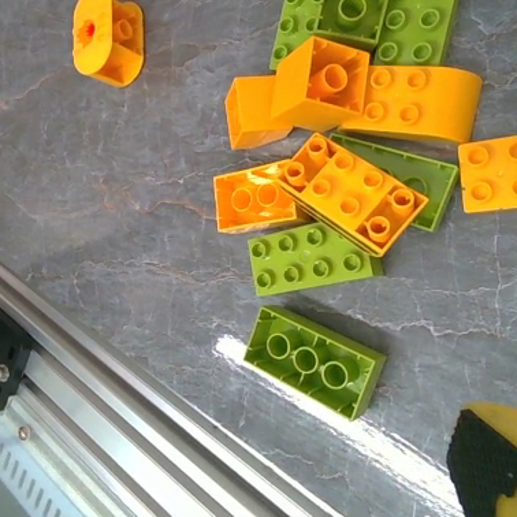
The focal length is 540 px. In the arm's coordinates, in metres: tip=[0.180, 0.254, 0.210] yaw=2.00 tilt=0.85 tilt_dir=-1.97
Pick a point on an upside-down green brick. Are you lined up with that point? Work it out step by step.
Upside-down green brick: at (313, 360)
Where the gripper would land if lowered vertically: (445, 344)
Offset right in the image ≈ -0.060 m
Offset up in the image ≈ -0.010 m
Image right, in the arm's axes = (cos(yaw), sin(yaw)) = (cos(2.00), sin(2.00)) = (-0.416, 0.909)
Image up, in the arm's axes = (-sin(yaw), cos(yaw)) = (-0.909, -0.416)
Move = offset right * image right + offset up * image up = -0.060 * (-0.416, 0.909) + (-0.010) * (-0.909, -0.416) = (0.034, -0.050) m
Goal = tip + move = (0.180, 0.254) + (0.034, -0.050) = (0.214, 0.204) m
Distance to move = sqrt(0.034^2 + (-0.050)^2) = 0.060 m
Lined up (within 0.02 m)? 0.060 >= 0.02, so no
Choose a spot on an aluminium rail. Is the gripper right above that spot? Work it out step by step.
Aluminium rail: at (88, 380)
Where the gripper would land if lowered vertically: (445, 344)
Offset right in the image ≈ -0.239 m
Offset up in the image ≈ -0.038 m
Image right, in the arm's axes = (cos(yaw), sin(yaw)) = (cos(2.00), sin(2.00)) = (-0.416, 0.909)
Image up, in the arm's axes = (-sin(yaw), cos(yaw)) = (-0.909, -0.416)
Move = offset right * image right + offset up * image up = -0.239 * (-0.416, 0.909) + (-0.038) * (-0.909, -0.416) = (0.134, -0.201) m
Goal = tip + move = (0.180, 0.254) + (0.134, -0.201) = (0.314, 0.053) m
Distance to move = sqrt(0.134^2 + (-0.201)^2) = 0.242 m
Lined up (within 0.02 m)? 0.242 >= 0.02, so no
